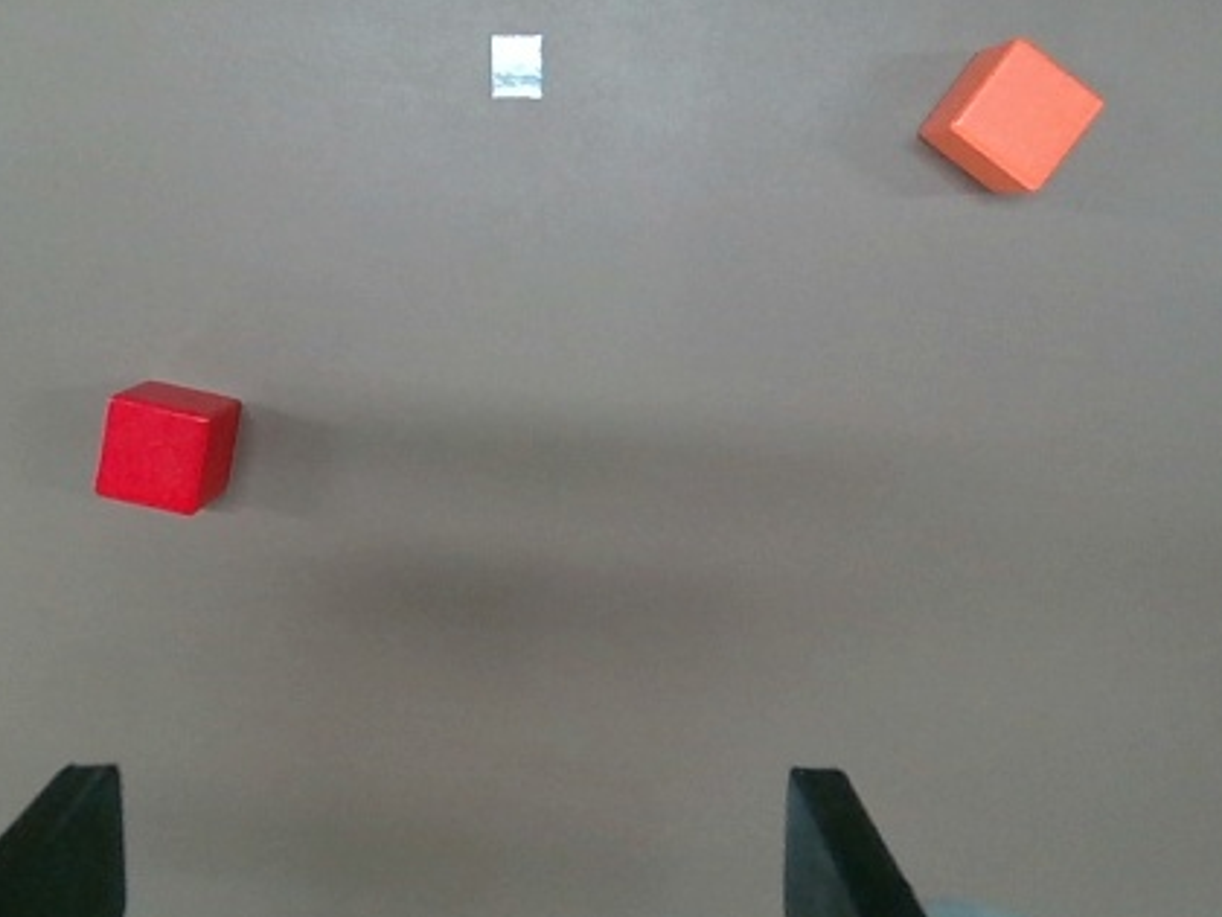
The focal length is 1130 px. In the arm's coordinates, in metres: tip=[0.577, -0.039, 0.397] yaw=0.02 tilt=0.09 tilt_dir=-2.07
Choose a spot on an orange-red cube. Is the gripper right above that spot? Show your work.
Orange-red cube: at (1013, 114)
Going straight down, the gripper lands at: (544, 359)
Offset right in the image: about 0.210 m
Offset up in the image: about 0.113 m
Image right, in the arm's axes = (cos(yaw), sin(yaw)) = (cos(0.02), sin(0.02)) = (1.000, 0.020)
Image up, in the arm's axes = (-sin(yaw), cos(yaw)) = (-0.020, 1.000)
Move = offset right * image right + offset up * image up = 0.210 * (1.000, 0.020) + 0.113 * (-0.020, 1.000) = (0.208, 0.117) m
Goal = tip + move = (0.577, -0.039) + (0.208, 0.117) = (0.785, 0.078) m
Length of the move = sqrt(0.208^2 + 0.117^2) = 0.239 m
Lined up (within 0.02 m)? 0.239 >= 0.02, so no
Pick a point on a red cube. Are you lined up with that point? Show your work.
Red cube: at (167, 446)
Going straight down, the gripper lands at: (544, 359)
Offset right in the image: about -0.175 m
Offset up in the image: about -0.030 m
Image right, in the arm's axes = (cos(yaw), sin(yaw)) = (cos(0.02), sin(0.02)) = (1.000, 0.020)
Image up, in the arm's axes = (-sin(yaw), cos(yaw)) = (-0.020, 1.000)
Move = offset right * image right + offset up * image up = -0.175 * (1.000, 0.020) + (-0.030) * (-0.020, 1.000) = (-0.174, -0.034) m
Goal = tip + move = (0.577, -0.039) + (-0.174, -0.034) = (0.403, -0.073) m
Length of the move = sqrt((-0.174)^2 + (-0.034)^2) = 0.177 m
Lined up (within 0.02 m)? 0.177 >= 0.02, so no
